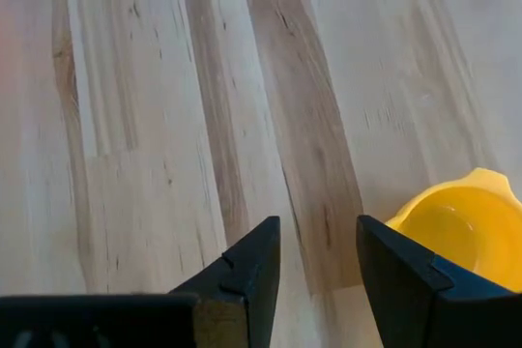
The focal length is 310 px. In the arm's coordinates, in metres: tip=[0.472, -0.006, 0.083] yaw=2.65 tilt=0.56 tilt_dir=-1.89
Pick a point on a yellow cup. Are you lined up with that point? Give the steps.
Yellow cup: pixel (470, 232)
Spot straight below the gripper: (324, 231)
Error right in the image ≈ 0.086 m
Error up in the image ≈ 0.000 m
Image right, in the arm's axes = (cos(yaw), sin(yaw)) = (cos(2.65), sin(2.65)) = (-0.882, 0.472)
Image up, in the arm's axes = (-sin(yaw), cos(yaw)) = (-0.472, -0.882)
Move = error right * image right + error up * image up = 0.086 * (-0.882, 0.472) + 0.000 * (-0.472, -0.882) = (-0.076, 0.041) m
Goal = tip + move = (0.472, -0.006) + (-0.076, 0.041) = (0.396, 0.035) m
Length of the move = sqrt((-0.076)^2 + 0.041^2) = 0.086 m
Lined up (within 0.02 m)? 0.086 >= 0.02, so no
